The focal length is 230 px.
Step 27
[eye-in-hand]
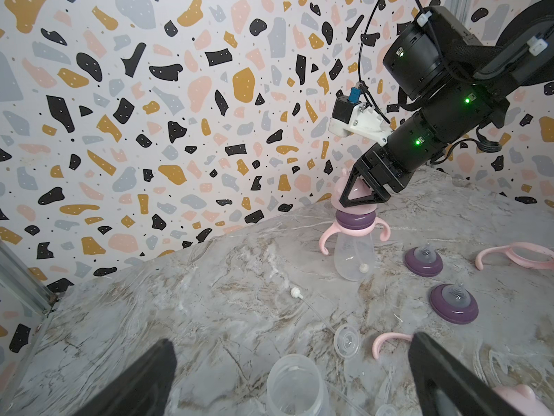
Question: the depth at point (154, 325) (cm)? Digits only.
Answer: 44.4

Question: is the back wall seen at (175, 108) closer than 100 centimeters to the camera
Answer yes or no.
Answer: yes

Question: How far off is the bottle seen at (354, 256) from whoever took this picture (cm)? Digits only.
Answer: 46.3

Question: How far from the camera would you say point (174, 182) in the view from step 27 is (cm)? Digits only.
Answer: 56.6

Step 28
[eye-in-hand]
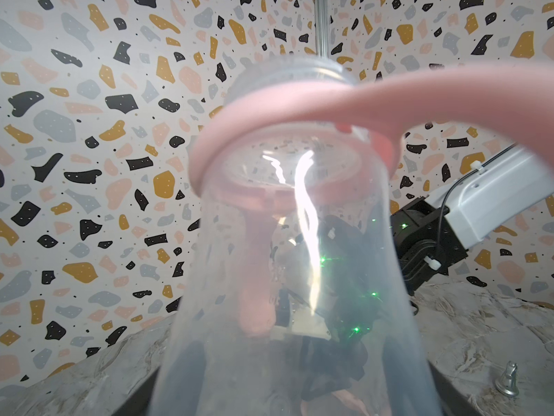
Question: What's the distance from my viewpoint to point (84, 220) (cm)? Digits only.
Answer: 52.0

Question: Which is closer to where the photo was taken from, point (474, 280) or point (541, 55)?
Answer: point (541, 55)

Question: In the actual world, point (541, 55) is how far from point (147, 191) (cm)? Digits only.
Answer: 94.4

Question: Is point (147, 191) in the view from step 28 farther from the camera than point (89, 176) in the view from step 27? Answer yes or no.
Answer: yes

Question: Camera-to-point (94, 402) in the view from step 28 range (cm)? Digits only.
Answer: 42.8

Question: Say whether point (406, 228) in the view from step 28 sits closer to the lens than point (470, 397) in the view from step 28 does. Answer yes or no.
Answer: yes

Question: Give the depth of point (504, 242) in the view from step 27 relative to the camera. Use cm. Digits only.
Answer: 47.6

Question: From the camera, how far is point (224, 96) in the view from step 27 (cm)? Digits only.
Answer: 53.0

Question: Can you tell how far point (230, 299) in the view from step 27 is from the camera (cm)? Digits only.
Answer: 46.4

